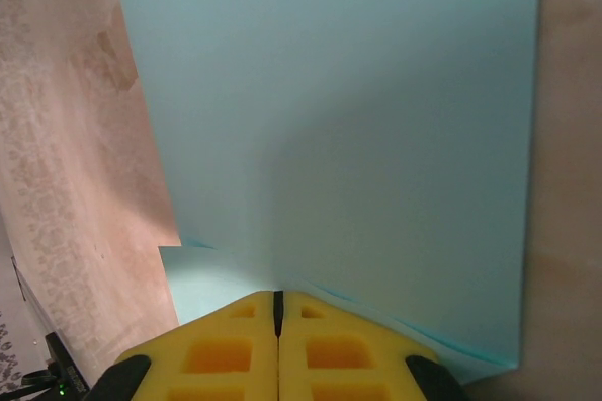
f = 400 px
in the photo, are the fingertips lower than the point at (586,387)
no
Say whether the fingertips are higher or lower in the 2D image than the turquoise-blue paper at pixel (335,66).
lower
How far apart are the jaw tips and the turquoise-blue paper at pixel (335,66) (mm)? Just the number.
59
